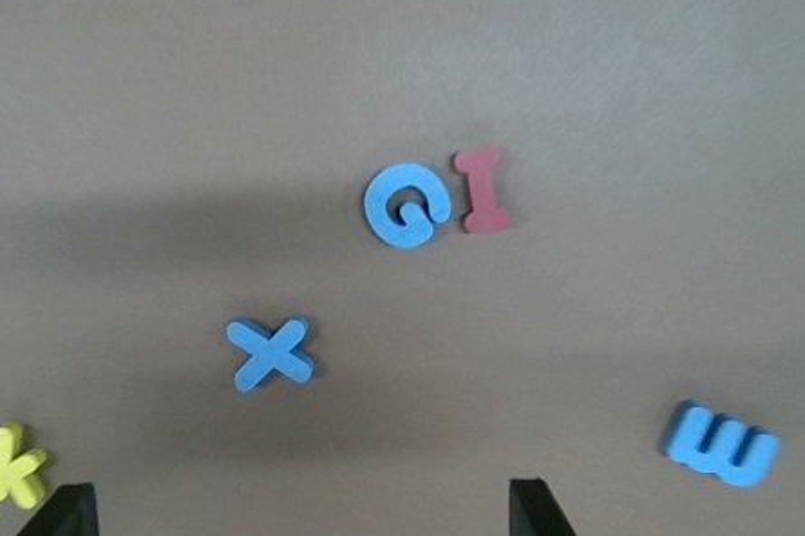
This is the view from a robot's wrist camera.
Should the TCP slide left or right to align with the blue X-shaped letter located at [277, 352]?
left
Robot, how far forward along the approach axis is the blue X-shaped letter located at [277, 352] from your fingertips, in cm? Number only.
12.1
